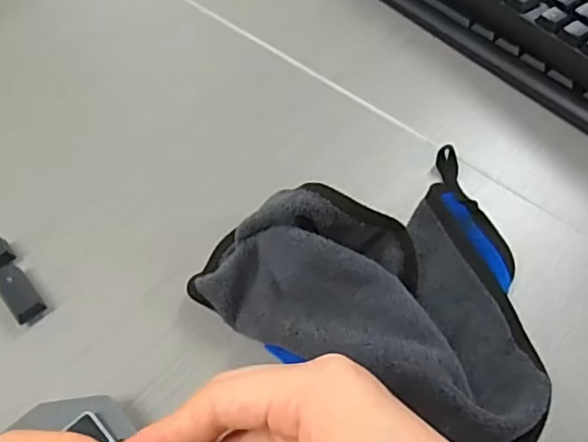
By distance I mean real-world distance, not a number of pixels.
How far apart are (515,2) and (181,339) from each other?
1.057 feet

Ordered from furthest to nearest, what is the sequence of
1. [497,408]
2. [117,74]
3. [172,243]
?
[117,74], [172,243], [497,408]

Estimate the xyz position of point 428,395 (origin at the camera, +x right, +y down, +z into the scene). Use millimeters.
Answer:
(61, 78, 263)

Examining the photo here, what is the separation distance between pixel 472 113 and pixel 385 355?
22.5 centimetres

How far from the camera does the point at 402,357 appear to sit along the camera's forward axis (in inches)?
10.58

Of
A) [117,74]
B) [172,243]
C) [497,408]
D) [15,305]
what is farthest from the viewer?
[117,74]

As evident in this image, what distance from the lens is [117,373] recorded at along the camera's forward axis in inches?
11.96

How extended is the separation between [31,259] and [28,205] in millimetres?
45

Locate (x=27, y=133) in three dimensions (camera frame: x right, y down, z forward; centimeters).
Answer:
(-19.4, -6.4, 42.4)

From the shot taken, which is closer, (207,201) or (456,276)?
(456,276)

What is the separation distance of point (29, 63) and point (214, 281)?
0.924 ft

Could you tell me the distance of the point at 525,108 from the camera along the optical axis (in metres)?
0.422

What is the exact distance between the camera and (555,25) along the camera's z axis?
39.4cm

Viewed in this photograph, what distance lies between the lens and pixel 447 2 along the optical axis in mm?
457

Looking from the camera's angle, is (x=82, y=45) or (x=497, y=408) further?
(x=82, y=45)

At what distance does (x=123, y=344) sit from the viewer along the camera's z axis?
1.048 feet

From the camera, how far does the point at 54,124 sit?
430 mm

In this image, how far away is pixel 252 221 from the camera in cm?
31.3

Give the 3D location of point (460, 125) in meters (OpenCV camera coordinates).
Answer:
(0.120, -0.068, 0.418)

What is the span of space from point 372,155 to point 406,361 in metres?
0.171

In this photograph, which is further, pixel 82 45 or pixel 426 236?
pixel 82 45

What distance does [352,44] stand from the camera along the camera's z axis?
18.32 inches

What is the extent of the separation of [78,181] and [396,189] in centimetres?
21.4
